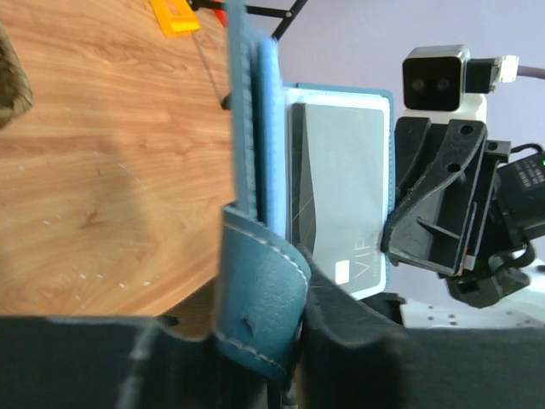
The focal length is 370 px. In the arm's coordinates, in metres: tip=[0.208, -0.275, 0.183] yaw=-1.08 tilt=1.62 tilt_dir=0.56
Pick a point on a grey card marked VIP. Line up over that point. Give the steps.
Grey card marked VIP: at (340, 192)
Where the gripper would land: (21, 343)
Error right in the image ≈ 0.009 m
Error up in the image ≈ 0.027 m
Image right, in the arm's axes = (cos(yaw), sin(yaw)) = (cos(-1.08), sin(-1.08)) = (0.471, -0.882)
Image up, in the arm's axes = (-sin(yaw), cos(yaw)) = (0.882, 0.471)
Move = error right × image right + error up × image up = 0.009 × (0.471, -0.882) + 0.027 × (0.882, 0.471) = (0.028, 0.005) m
Goal = tip + move = (0.208, -0.275) + (0.028, 0.005) = (0.236, -0.270) m
Length of the move = √(0.028² + 0.005²) = 0.028 m
Already lined up (within 0.02 m)? 0.028 ≥ 0.02, so no
